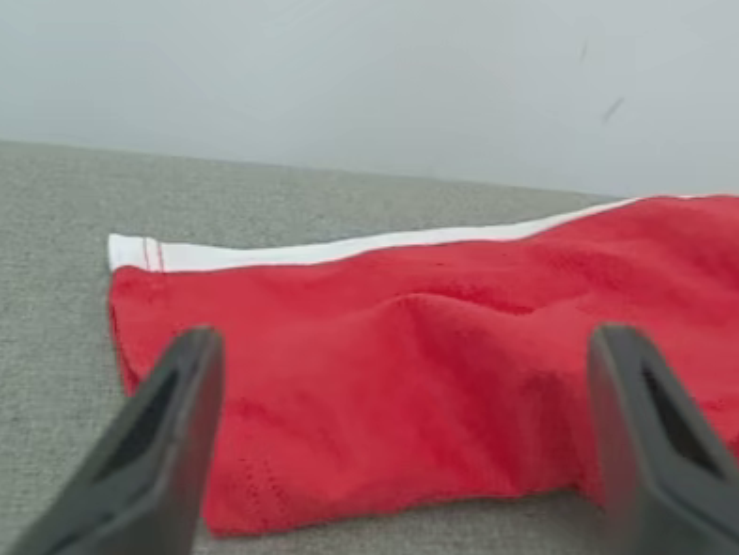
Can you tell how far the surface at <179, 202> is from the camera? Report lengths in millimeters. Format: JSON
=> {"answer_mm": 372}
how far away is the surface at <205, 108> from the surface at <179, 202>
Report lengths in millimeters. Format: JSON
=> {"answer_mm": 220}
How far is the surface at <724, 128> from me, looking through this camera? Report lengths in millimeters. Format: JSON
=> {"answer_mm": 628}
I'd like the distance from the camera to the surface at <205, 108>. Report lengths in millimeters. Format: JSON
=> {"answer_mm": 577}
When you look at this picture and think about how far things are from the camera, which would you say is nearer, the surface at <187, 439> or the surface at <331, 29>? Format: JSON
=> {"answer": "surface at <187, 439>"}
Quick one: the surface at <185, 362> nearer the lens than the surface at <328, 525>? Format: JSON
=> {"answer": true}
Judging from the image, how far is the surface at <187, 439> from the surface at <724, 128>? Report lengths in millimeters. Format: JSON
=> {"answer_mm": 612}
